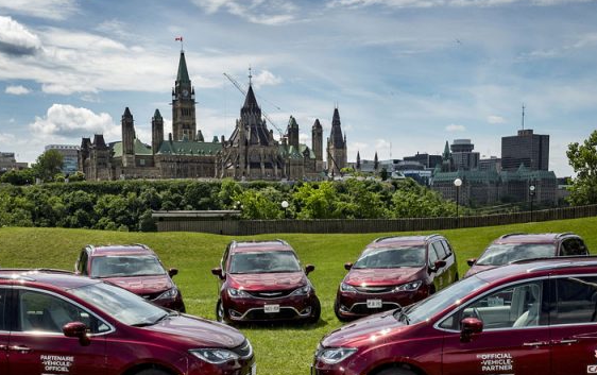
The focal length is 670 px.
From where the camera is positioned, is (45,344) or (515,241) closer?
(45,344)

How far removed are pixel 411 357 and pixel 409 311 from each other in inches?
42.1

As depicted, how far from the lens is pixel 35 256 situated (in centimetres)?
3918

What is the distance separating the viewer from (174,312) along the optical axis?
901 cm

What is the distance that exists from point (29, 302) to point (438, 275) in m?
9.74

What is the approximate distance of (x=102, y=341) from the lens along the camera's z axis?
24.5ft

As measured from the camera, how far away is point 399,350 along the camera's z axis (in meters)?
7.20

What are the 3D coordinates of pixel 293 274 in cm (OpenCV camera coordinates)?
(-11, 202, 1527)

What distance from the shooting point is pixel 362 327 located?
7969mm

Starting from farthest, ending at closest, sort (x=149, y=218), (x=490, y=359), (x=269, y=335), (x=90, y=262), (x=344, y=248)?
(x=149, y=218) > (x=344, y=248) > (x=90, y=262) > (x=269, y=335) > (x=490, y=359)

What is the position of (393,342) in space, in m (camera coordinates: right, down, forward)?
(1.05, 1.72, 7.25)

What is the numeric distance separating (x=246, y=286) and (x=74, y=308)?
703cm

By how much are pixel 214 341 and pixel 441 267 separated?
8895 millimetres

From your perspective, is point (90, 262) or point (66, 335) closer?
point (66, 335)

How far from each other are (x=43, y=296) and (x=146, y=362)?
1498 millimetres

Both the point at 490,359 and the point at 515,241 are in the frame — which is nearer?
the point at 490,359

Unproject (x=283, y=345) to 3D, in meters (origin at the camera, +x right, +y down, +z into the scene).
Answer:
(-0.29, 2.94, 12.17)

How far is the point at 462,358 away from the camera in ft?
23.4

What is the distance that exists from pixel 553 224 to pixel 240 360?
37861mm

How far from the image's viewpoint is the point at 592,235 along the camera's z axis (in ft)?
121

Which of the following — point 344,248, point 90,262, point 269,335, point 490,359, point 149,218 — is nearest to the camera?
point 490,359

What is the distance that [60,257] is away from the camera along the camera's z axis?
38655 millimetres

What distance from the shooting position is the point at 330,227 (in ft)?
164
